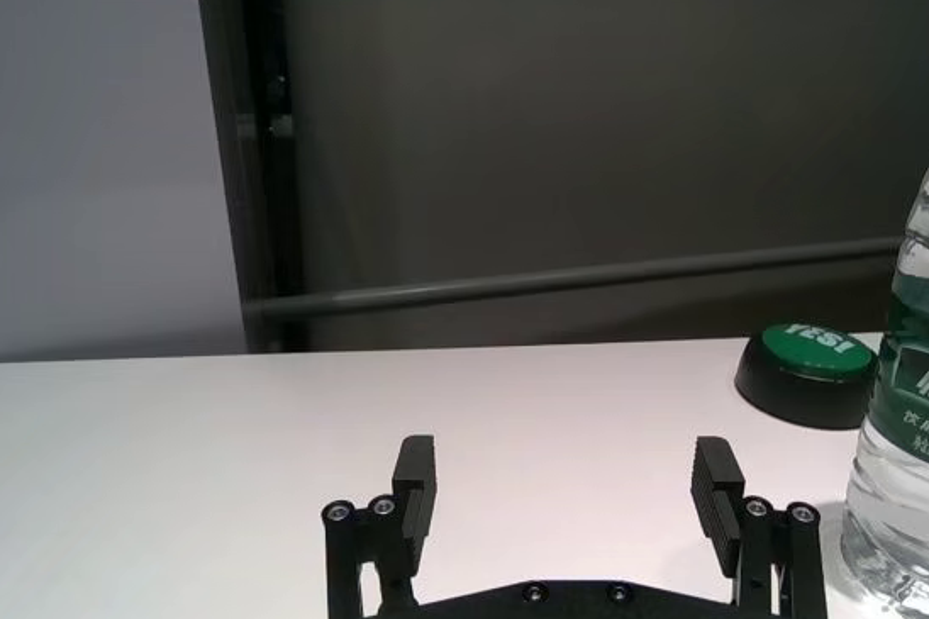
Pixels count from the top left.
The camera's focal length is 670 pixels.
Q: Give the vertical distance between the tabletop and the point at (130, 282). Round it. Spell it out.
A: six centimetres
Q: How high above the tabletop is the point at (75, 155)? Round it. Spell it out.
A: fifteen centimetres
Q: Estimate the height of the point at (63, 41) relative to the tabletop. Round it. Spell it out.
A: twenty-two centimetres
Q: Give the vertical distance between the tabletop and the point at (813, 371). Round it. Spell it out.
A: three centimetres
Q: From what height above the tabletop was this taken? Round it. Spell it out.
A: twenty-one centimetres
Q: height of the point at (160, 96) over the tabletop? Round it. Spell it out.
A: eighteen centimetres
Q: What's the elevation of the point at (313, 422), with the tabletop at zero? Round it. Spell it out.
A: zero centimetres
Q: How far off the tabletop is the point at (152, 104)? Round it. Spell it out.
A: eighteen centimetres
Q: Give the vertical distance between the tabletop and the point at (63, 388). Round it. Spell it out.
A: zero centimetres
